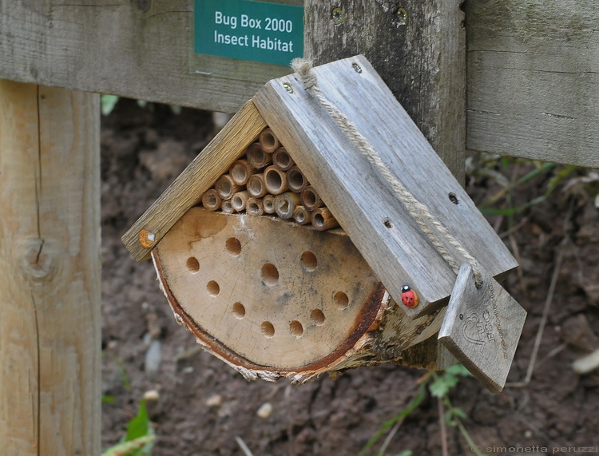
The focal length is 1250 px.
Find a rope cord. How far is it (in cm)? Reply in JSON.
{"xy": [387, 175], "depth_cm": 69.8}
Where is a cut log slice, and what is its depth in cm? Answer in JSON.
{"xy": [267, 291], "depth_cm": 75.6}
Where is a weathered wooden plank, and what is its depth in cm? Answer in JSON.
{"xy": [369, 188], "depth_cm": 69.6}
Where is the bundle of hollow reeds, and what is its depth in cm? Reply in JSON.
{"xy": [269, 187], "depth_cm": 73.2}
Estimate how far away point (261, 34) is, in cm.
87.4
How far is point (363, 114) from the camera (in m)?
0.731
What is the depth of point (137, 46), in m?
0.970
